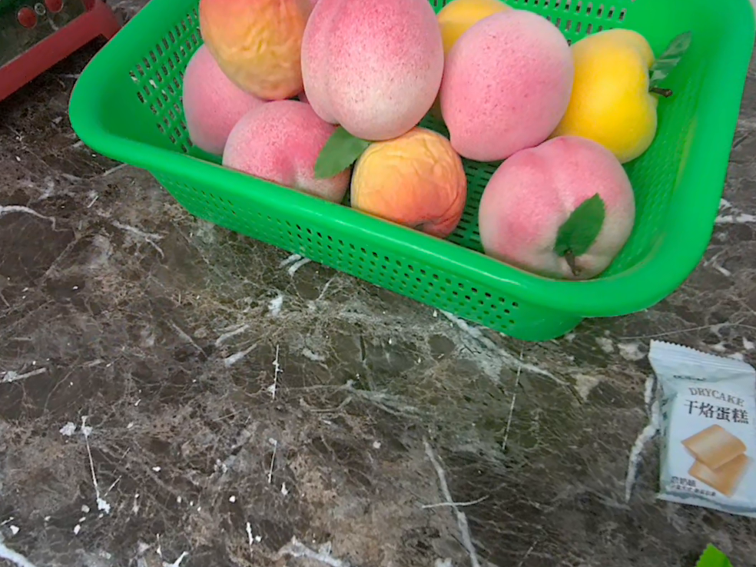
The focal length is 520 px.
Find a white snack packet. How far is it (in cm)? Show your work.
Pixel: (712, 469)
Edges: (710, 354), (721, 511)
Size in the image = √((721 − 710)² + (511 − 354)²) = 157 px
Physical size ≈ 8.2 cm
Depth = focal length × physical size / size in the image = 520 × 8.2 / 157 = 27.2 cm
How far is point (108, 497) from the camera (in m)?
0.300
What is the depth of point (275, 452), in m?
0.302
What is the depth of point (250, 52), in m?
0.308
